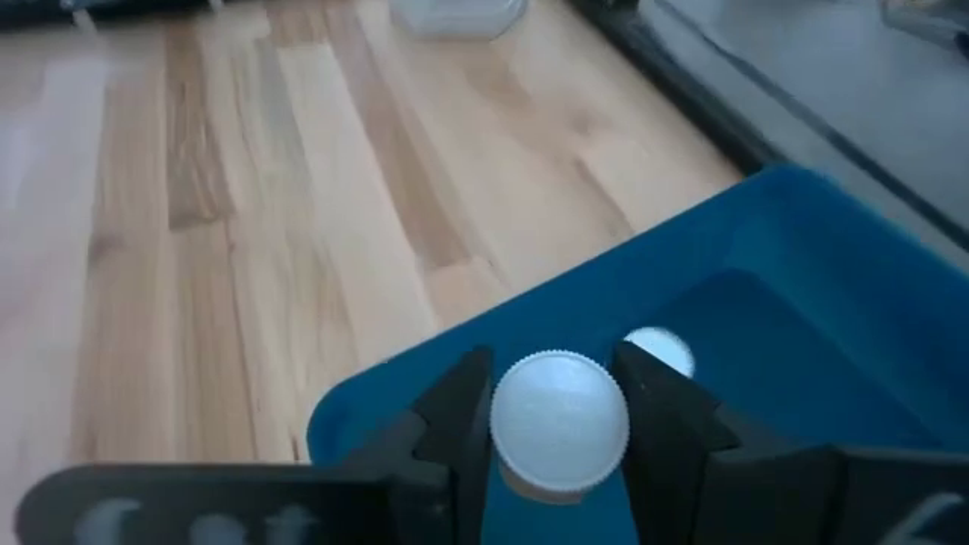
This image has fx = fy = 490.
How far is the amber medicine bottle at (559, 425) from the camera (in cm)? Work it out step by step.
Real size ≈ 2.7 cm
Opposite edges: (559, 350), (559, 503)
Size in the image = 503 − 350 = 153 px
Depth = focal length × real size / size in the image = 490 × 2.7 / 153 = 8.6 cm
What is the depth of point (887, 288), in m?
0.229
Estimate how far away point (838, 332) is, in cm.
25.5
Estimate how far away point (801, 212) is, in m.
0.250
